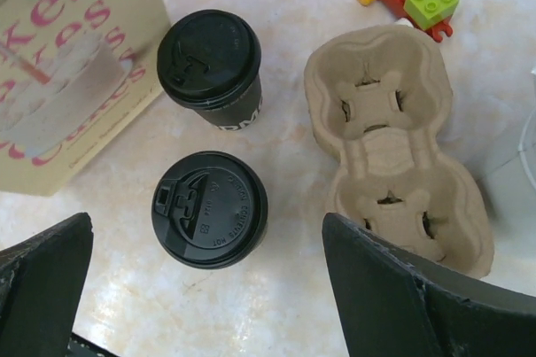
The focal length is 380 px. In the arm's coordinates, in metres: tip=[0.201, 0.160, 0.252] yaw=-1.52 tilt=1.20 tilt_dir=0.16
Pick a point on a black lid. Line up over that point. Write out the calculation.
Black lid: at (210, 204)
Where the gripper would land: (281, 262)
Gap right in the image ≈ -0.036 m
Gap up in the image ≈ 0.035 m
Image right, in the arm's axes = (cos(yaw), sin(yaw)) = (cos(-1.52), sin(-1.52)) = (0.051, -0.999)
Image up, in the arm's axes = (-sin(yaw), cos(yaw)) = (0.999, 0.051)
Move = gap right * image right + gap up * image up = -0.036 * (0.051, -0.999) + 0.035 * (0.999, 0.051) = (0.033, 0.038) m
Target = tip + move = (0.201, 0.160) + (0.033, 0.038) = (0.234, 0.198) m
Distance to move = sqrt(0.033^2 + 0.038^2) = 0.050 m
Lined up before moving (within 0.02 m)? 0.050 >= 0.02, so no
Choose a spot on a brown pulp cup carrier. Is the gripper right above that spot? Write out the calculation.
Brown pulp cup carrier: at (406, 190)
Where the gripper would land: (281, 262)
Gap right in the image ≈ 0.110 m
Gap up in the image ≈ 0.050 m
Image right, in the arm's axes = (cos(yaw), sin(yaw)) = (cos(-1.52), sin(-1.52)) = (0.051, -0.999)
Image up, in the arm's axes = (-sin(yaw), cos(yaw)) = (0.999, 0.051)
Move = gap right * image right + gap up * image up = 0.110 * (0.051, -0.999) + 0.050 * (0.999, 0.051) = (0.056, -0.107) m
Target = tip + move = (0.201, 0.160) + (0.056, -0.107) = (0.257, 0.053) m
Distance to move = sqrt(0.056^2 + (-0.107)^2) = 0.121 m
Lined up (within 0.02 m)? 0.121 >= 0.02, so no
